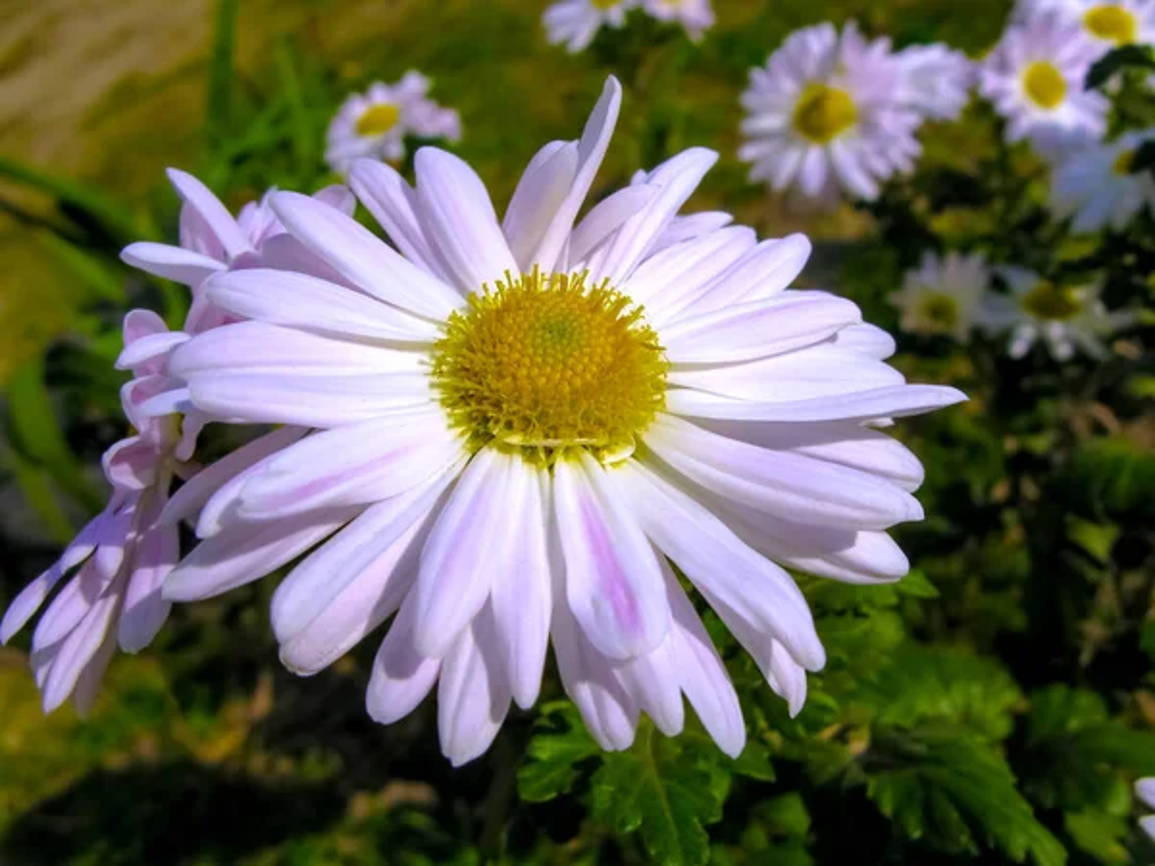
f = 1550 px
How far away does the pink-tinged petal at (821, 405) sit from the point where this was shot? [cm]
11.9 cm

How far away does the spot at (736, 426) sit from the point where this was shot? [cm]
12.6 cm

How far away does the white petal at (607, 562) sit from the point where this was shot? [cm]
11.5 cm

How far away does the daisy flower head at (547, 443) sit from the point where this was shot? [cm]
12.6 cm

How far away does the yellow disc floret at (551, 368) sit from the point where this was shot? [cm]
12.9 cm

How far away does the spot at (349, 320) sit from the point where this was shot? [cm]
12.3 cm

